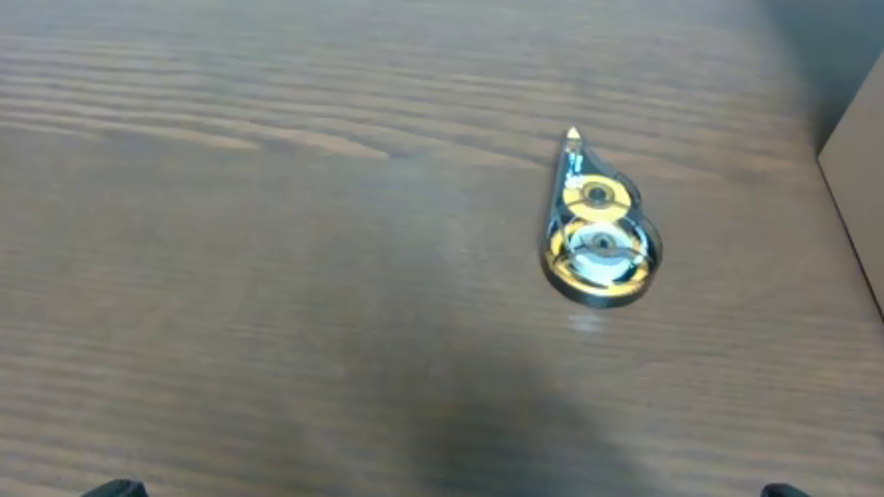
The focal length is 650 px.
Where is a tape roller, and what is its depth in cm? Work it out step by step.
Pixel: (603, 246)
Opposite edges: (550, 210), (658, 232)
Span in pixels = √((658 - 550)² + (232 - 210)²) = 110 px
True span ≈ 4.5 cm
Distance = focal length × true span / span in pixels = 650 × 4.5 / 110 = 26.6 cm
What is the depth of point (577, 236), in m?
0.262
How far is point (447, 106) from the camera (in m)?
0.328
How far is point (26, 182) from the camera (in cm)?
28.7
